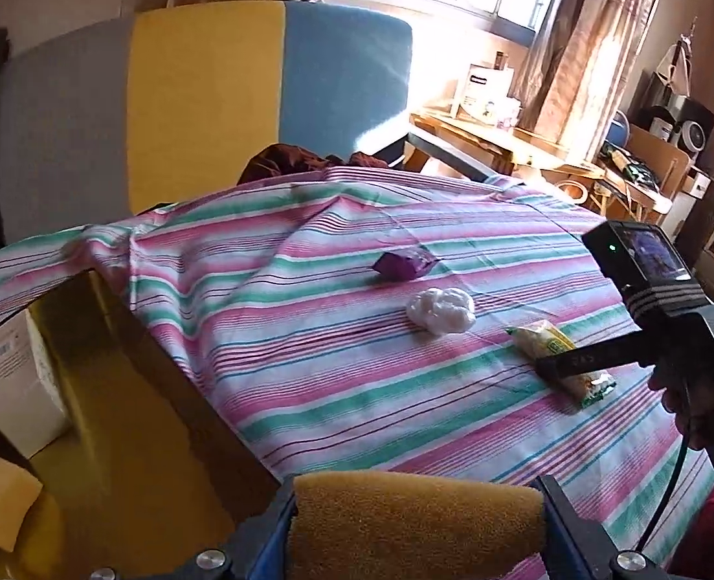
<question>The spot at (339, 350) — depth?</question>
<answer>Looks like 0.315 m.</answer>
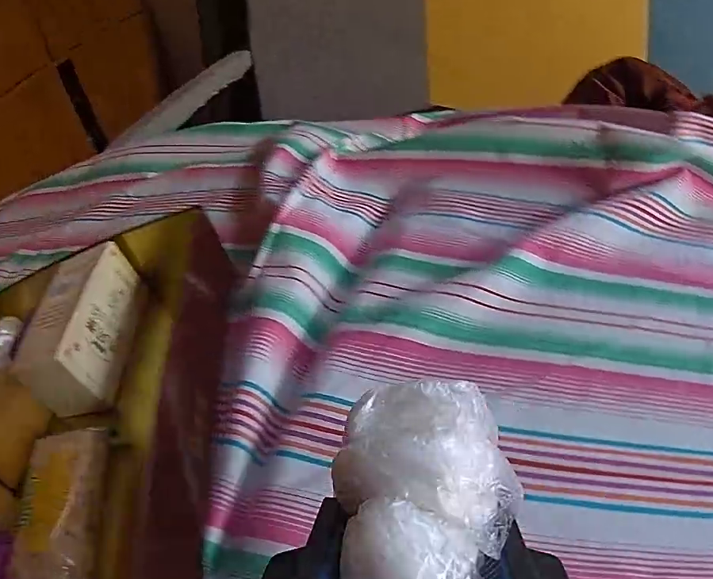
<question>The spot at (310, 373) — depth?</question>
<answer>Looks like 0.235 m.</answer>
